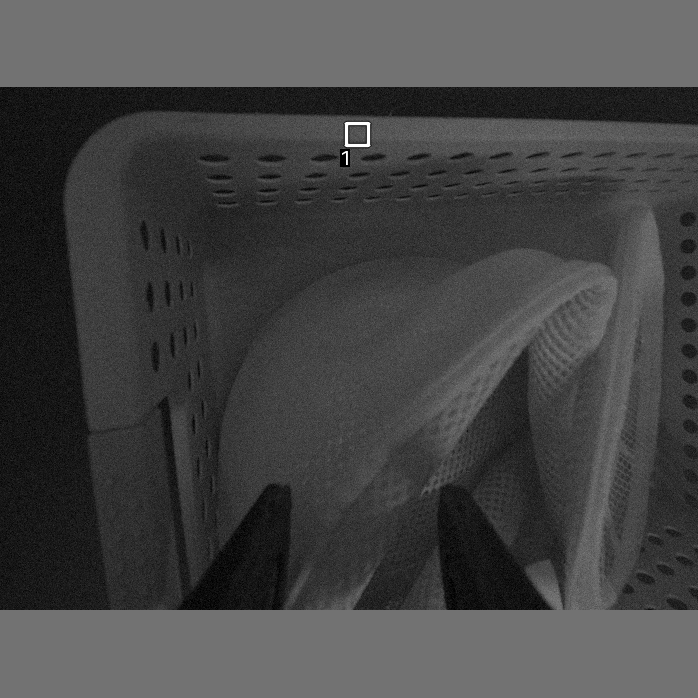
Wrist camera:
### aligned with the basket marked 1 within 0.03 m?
No

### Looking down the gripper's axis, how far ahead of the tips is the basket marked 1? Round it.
About 0.04 m

